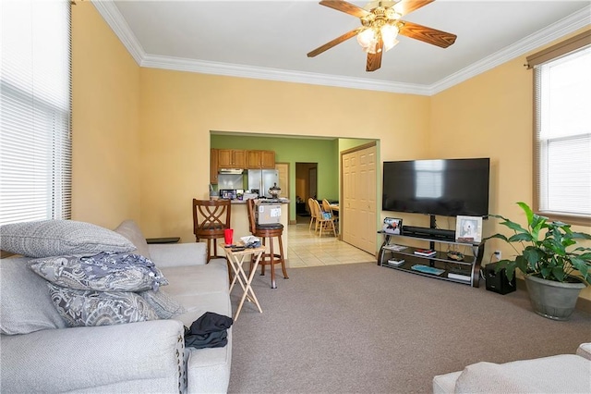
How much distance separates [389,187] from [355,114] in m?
1.32

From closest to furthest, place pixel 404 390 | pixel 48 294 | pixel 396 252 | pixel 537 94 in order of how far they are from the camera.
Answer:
pixel 48 294, pixel 404 390, pixel 537 94, pixel 396 252

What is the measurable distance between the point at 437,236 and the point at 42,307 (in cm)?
412

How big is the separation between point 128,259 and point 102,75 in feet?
6.86

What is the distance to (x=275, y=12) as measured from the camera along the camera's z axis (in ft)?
8.87

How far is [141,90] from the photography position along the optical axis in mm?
3656

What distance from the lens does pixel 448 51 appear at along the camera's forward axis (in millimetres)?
3527

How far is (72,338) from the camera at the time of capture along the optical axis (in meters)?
1.09

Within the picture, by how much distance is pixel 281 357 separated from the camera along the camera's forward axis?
1985 millimetres

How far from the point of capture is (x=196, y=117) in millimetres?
3855

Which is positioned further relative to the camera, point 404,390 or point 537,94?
point 537,94

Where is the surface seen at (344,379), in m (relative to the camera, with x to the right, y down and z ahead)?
(0.32, 1.17, 1.75)

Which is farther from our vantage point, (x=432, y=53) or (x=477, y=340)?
(x=432, y=53)

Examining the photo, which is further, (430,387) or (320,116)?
(320,116)

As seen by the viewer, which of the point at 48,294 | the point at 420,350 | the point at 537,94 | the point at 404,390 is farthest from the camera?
the point at 537,94

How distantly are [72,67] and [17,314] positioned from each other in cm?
184

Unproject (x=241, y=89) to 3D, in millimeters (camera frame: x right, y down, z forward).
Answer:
(-795, -1583, 4004)

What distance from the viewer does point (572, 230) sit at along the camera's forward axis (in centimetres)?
287

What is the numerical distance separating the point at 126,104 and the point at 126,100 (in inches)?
2.2

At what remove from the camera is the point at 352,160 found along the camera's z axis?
19.2ft

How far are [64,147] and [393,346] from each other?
2911mm

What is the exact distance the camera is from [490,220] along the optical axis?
3.82m

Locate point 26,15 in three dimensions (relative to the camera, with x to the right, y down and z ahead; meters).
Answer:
(-1.57, -1.06, 1.58)
